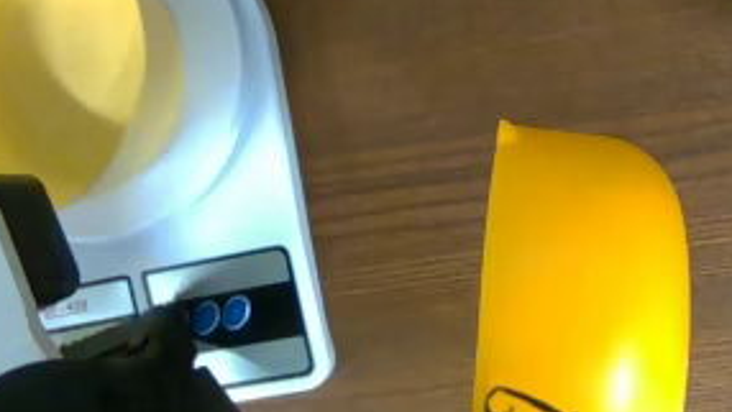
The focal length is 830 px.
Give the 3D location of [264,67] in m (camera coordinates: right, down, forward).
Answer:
(-0.041, -0.059, 0.359)

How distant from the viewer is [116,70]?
1.180ft

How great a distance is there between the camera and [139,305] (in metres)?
0.379

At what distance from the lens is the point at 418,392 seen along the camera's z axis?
0.359 m

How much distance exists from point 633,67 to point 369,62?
115mm

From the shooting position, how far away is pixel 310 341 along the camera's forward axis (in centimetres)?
35.8

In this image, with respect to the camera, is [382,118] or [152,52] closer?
[152,52]

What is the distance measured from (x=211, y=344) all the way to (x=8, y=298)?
0.129 metres

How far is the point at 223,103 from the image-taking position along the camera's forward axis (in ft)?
1.146

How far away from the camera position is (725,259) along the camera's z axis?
0.318m

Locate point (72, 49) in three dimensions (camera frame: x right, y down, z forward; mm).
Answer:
(-121, -66, 367)

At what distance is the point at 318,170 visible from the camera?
37.5cm

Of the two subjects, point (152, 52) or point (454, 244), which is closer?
point (152, 52)

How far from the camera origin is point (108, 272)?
0.381 m

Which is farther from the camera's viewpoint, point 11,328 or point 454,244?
point 454,244

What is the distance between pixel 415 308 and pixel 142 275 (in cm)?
11.9

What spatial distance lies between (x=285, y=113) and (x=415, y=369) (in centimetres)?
12.3

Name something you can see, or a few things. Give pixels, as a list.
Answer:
- bright yellow scoop (589, 313)
